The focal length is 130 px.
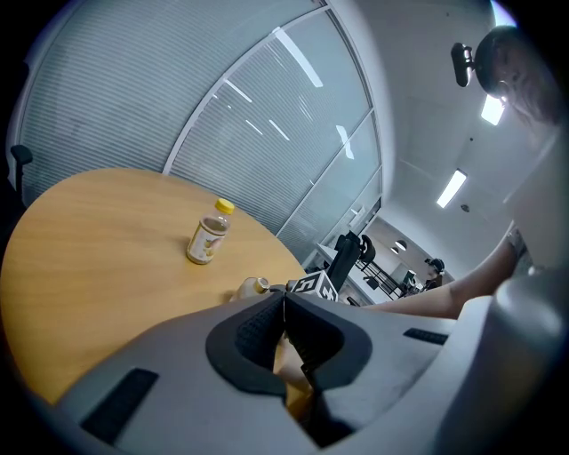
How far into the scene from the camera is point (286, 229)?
147.5cm

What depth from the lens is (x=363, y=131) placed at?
1.166 m

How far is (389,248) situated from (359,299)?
3336 millimetres

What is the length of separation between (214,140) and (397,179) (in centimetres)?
404.1

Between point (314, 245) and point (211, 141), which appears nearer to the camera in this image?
point (211, 141)

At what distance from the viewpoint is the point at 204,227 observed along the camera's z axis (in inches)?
10.45

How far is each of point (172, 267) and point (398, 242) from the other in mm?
4716

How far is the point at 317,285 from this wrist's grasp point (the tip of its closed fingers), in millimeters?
112

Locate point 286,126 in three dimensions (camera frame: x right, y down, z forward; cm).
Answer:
(1.9, -68.7, 77.8)

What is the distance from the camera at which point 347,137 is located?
1111 millimetres

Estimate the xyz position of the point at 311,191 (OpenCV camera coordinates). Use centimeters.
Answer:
(27.9, -37.3, 131.1)

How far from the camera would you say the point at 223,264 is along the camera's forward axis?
0.362m

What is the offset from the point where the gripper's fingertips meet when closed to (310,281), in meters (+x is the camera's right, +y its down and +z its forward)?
(0.040, 0.042, 0.121)

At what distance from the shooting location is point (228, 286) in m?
0.306

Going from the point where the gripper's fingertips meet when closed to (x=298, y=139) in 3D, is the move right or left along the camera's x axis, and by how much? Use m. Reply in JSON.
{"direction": "right", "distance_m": 0.098}

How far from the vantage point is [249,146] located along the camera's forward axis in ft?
2.439

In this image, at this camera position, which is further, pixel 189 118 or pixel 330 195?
pixel 330 195

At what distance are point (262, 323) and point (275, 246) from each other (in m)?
0.637

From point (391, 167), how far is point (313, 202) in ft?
7.042

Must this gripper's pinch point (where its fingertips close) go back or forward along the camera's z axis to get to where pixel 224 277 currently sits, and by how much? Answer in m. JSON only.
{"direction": "forward", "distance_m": 0.214}

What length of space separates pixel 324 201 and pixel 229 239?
132.7cm

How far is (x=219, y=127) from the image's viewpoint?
22.97 inches

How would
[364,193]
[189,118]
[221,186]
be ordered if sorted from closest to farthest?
[189,118] < [221,186] < [364,193]

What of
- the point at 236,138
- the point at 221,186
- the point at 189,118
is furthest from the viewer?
the point at 221,186

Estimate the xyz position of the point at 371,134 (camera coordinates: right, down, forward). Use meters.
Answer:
(1.061, -1.145, 1.267)

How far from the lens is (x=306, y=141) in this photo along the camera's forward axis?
36.57 inches
